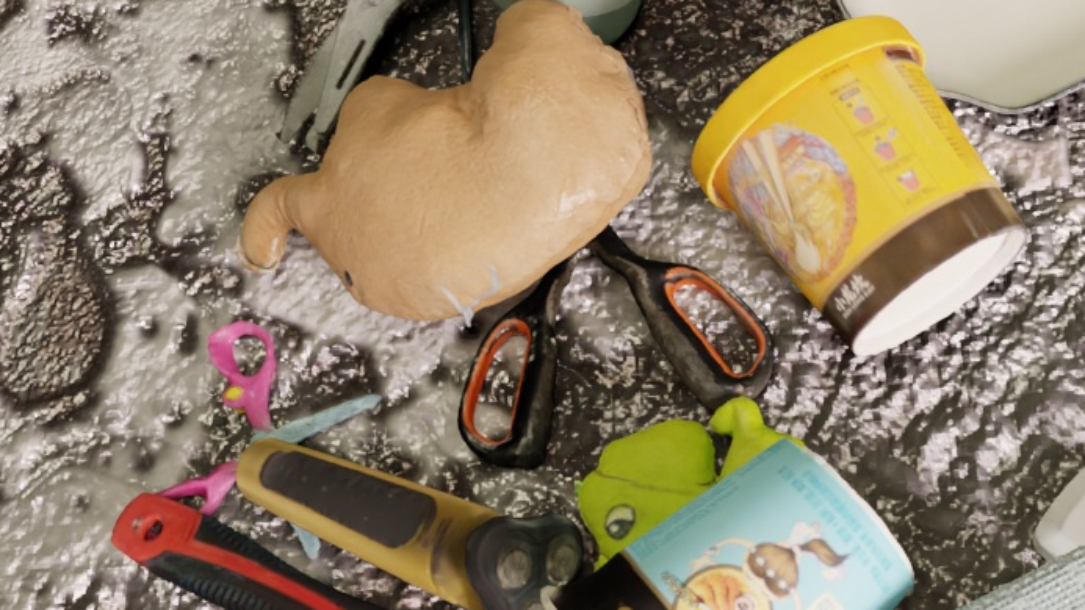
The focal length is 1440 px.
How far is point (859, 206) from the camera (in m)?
0.59
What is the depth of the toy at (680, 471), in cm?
63.9
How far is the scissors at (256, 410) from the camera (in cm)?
70.1
